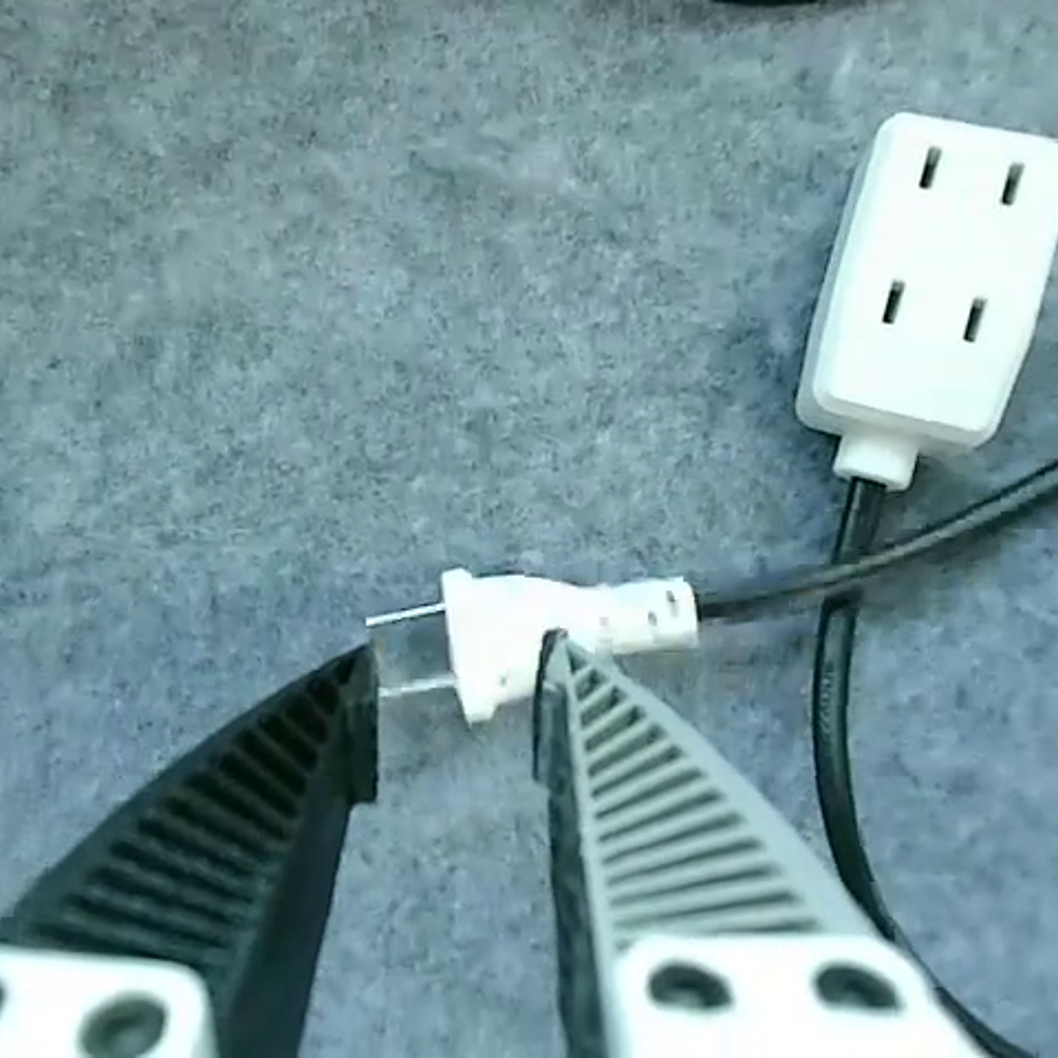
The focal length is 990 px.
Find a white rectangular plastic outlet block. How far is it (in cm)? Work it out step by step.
Location: (935, 276)
Edges: (881, 486), (976, 125)
Span in pixels = sqrt((976 - 881)**2 + (486 - 125)**2) = 373 px
Actual span ~ 5.7 cm
Distance from the camera = focal length * actual span / span in pixels = 990 * 5.7 / 373 = 15.1 cm
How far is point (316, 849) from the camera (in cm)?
10.5
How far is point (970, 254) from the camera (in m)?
0.15
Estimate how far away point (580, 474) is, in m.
0.18
